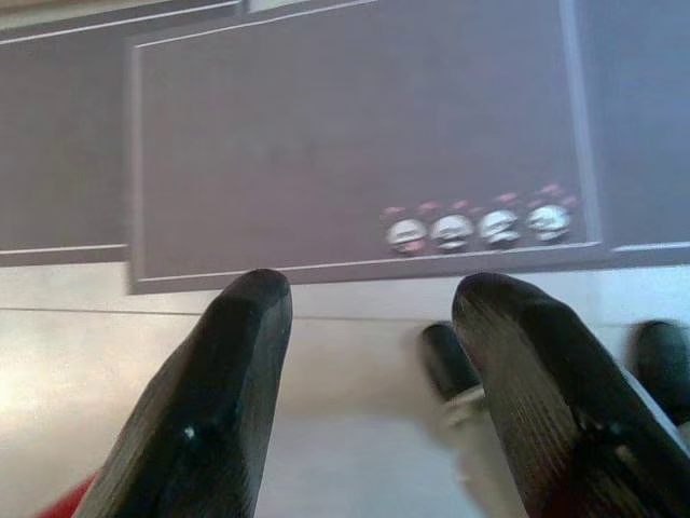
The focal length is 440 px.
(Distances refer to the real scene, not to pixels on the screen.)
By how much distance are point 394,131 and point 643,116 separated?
0.34 metres

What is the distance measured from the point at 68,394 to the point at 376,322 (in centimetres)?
56.0

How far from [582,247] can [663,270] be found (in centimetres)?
10.8

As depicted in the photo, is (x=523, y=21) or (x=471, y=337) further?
(x=523, y=21)

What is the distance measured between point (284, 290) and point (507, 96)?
633 mm

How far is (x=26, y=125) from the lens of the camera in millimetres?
819

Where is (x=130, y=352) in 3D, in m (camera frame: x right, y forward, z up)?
(-0.367, 0.739, -0.160)

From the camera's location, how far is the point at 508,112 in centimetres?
62.8

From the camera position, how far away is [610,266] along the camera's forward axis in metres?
0.59

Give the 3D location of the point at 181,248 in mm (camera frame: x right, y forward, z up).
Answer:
(-272, 718, 15)

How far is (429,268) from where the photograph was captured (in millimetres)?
632

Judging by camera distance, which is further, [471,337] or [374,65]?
[374,65]

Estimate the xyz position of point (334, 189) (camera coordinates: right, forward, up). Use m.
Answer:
(-0.019, 0.669, 0.105)

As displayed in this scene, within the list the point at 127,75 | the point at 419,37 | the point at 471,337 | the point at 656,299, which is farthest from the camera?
the point at 127,75

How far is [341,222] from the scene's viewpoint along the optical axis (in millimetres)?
663

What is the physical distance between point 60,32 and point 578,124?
0.92m

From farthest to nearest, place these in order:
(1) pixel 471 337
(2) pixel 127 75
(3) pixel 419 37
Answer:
(2) pixel 127 75
(3) pixel 419 37
(1) pixel 471 337

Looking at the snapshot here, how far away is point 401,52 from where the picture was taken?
0.67 m

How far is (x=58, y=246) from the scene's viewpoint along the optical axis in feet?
2.54

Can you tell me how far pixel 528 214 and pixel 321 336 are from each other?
34.6 centimetres

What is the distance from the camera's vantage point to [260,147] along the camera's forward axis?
700 mm

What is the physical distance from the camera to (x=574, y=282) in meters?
0.60
